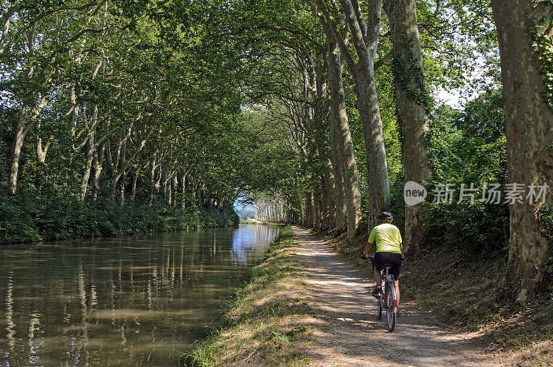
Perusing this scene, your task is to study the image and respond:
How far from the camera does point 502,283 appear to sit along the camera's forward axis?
710 centimetres

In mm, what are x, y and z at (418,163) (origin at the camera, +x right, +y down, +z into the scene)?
(3818, -538, 12031)

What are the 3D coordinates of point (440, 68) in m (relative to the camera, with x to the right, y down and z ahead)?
(8.28, -5.80, 22.62)

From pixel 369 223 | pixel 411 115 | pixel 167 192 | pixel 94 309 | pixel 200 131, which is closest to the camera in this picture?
pixel 94 309

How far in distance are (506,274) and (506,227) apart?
1827 mm

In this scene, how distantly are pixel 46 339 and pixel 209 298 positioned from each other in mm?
4641

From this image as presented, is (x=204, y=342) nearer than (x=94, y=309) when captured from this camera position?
Yes

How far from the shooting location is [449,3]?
1873 cm

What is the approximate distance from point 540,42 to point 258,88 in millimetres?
22351

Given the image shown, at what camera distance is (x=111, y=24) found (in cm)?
1937

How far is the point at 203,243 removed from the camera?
30746 mm

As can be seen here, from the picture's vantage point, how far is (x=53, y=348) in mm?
6545

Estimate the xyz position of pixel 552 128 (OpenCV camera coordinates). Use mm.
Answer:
(4127, -815, 6738)

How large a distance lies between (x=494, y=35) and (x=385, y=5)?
23.8 feet

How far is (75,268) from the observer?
49.3 ft

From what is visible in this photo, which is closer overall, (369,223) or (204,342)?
(204,342)

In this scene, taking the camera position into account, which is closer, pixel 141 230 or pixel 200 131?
pixel 200 131

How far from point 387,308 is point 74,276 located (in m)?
9.98

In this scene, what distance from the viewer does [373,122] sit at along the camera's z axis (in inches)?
587

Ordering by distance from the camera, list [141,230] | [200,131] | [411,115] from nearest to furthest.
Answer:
[411,115]
[200,131]
[141,230]

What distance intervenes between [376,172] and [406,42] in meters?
4.63

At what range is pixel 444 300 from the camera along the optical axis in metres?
8.63

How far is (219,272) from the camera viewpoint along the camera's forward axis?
15770 mm
